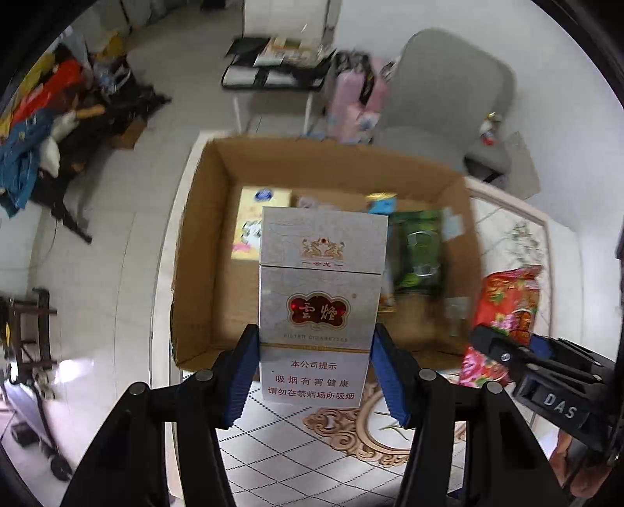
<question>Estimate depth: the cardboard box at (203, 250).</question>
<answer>Roughly 25.8 centimeters from the viewpoint.</answer>
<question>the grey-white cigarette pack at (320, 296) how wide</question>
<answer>About 4.9 centimeters.</answer>
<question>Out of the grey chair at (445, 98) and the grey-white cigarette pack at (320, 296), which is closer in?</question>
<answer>The grey-white cigarette pack is closer.</answer>
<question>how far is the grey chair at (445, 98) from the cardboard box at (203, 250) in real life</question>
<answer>Around 84.7 centimeters, point to point.</answer>
